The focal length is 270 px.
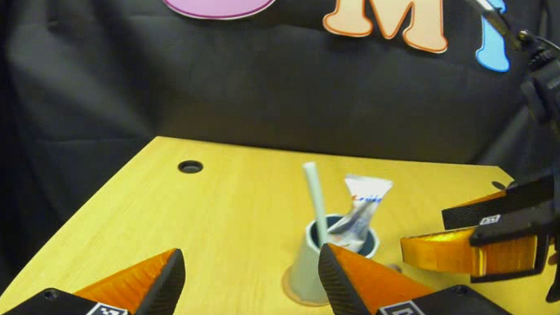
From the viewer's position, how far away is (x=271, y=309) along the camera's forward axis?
0.246 meters

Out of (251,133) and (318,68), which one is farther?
(251,133)

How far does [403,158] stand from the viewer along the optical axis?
676 mm

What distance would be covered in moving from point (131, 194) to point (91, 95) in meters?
0.316

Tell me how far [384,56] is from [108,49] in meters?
0.634

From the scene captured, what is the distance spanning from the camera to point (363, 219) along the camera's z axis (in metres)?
0.233

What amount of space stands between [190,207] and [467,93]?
75.4cm

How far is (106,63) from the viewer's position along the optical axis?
0.460m

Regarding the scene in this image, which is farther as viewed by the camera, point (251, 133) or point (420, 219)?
point (251, 133)

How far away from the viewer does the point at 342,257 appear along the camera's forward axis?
132 mm

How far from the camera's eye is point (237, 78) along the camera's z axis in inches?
20.98

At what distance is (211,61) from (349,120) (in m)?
0.356

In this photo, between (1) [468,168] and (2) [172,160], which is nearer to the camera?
(2) [172,160]

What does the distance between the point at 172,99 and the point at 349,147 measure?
1.483ft

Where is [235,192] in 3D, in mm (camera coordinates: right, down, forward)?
(-76, 69, 445)

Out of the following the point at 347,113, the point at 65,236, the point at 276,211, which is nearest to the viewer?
the point at 65,236

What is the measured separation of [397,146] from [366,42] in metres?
0.319

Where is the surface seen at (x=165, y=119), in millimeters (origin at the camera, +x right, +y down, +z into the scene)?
(-271, -100, 571)

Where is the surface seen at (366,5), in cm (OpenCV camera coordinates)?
(20.0, -37.1, 46.0)

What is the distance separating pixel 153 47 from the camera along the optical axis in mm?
468

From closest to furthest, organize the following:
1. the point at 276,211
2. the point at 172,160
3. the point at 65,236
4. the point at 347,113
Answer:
the point at 65,236
the point at 276,211
the point at 172,160
the point at 347,113

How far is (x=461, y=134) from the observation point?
642mm

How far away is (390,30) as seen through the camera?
0.494 metres
